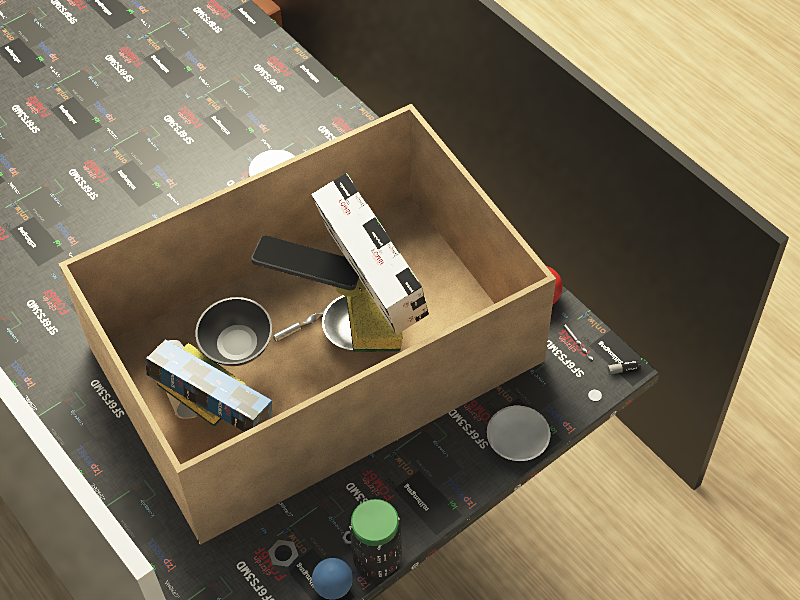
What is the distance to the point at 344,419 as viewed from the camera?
1919 mm

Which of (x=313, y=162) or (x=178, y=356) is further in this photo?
(x=313, y=162)

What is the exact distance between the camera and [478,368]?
2.027 metres

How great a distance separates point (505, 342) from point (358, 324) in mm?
233

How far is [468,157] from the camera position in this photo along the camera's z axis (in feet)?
8.935

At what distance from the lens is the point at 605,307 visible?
8.539 feet

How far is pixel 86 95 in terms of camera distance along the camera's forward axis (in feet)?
8.118

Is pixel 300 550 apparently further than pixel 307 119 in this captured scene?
No

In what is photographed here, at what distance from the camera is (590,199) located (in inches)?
95.71

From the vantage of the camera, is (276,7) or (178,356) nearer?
(178,356)

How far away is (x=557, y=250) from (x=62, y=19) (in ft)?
3.424

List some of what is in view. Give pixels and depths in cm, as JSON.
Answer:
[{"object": "bowl", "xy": [518, 433], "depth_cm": 205.3}, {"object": "box", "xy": [371, 253], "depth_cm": 190.2}]

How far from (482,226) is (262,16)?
0.759 meters

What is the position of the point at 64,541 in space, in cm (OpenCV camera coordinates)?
(-48.3, 34.8, 196.1)

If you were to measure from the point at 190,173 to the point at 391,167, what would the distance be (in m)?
0.374

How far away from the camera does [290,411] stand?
183.2 cm

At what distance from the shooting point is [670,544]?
2653 mm

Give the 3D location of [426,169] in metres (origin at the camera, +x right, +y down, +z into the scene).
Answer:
(0.043, -0.210, 2.196)
